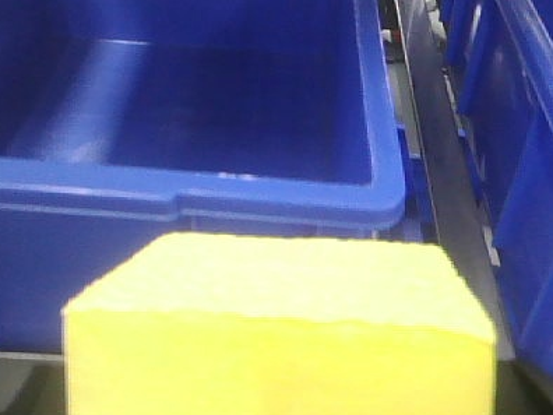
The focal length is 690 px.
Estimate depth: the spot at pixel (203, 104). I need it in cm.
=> 72.3
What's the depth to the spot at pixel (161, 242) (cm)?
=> 10.7
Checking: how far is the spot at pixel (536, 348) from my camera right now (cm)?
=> 46.2
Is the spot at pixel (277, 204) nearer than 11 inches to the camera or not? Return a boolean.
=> false
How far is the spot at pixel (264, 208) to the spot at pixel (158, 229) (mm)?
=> 59
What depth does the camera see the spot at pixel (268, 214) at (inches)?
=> 13.9
